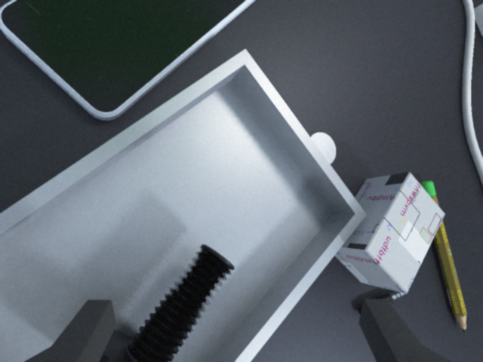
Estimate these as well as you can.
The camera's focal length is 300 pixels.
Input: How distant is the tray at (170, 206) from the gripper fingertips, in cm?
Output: 7.8 centimeters
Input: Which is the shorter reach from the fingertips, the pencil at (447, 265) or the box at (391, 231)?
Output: the box
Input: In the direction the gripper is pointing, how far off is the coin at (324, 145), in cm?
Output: 12.6 centimeters
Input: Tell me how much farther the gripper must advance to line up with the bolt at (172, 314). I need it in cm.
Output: 2.1 centimeters
